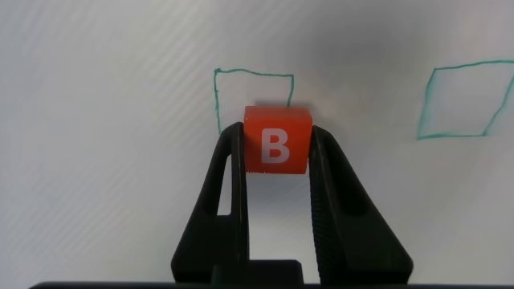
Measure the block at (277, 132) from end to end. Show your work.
Real size ≈ 3.2 cm
Endpoints: (276, 173), (278, 106)
Size in the image = √((278 - 276)² + (173 - 106)²) = 67 px
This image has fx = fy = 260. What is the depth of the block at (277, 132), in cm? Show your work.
Distance from the camera = focal length · real size / size in the image = 260 · 3.2 / 67 = 12.4 cm
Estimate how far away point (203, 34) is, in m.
0.123
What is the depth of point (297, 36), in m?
0.123
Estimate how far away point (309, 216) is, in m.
0.171
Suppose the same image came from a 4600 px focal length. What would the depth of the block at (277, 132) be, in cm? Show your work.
Distance from the camera = focal length · real size / size in the image = 4600 · 3.2 / 67 = 219.7 cm
